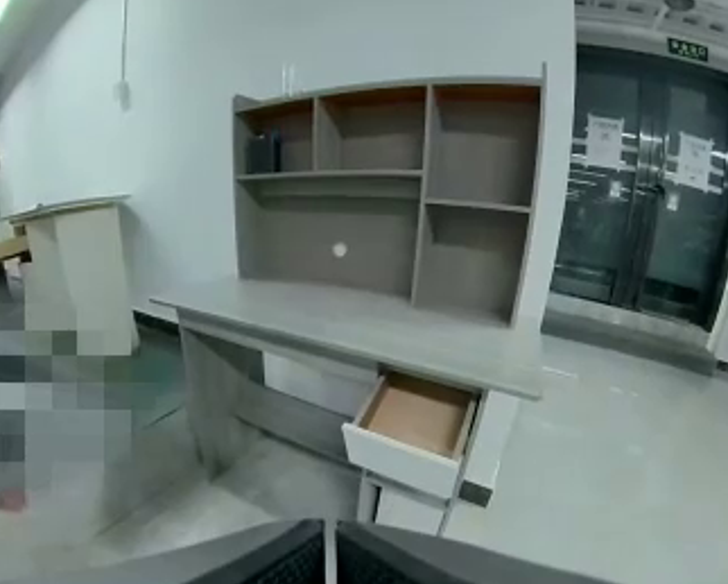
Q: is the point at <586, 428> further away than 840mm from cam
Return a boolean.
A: True
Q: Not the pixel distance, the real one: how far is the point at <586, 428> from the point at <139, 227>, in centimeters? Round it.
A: ~253cm.
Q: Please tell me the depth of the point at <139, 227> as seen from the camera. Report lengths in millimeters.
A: ~1575mm.
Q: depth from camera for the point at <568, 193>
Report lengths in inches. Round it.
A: ~120in.
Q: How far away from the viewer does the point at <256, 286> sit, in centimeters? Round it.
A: ~103cm.
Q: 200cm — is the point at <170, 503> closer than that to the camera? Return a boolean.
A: True
